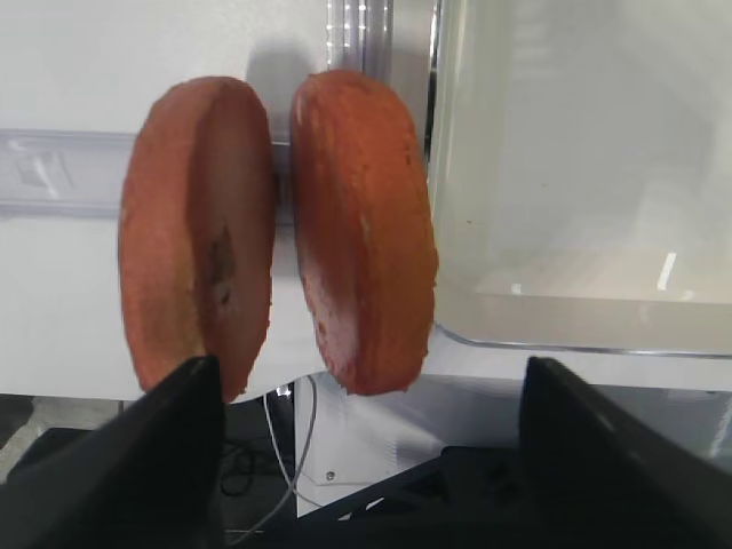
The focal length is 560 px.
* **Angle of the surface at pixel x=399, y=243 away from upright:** 65 deg
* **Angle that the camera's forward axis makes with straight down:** 29 deg
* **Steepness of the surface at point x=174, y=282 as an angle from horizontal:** 21 deg
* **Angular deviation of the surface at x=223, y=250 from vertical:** 2 deg
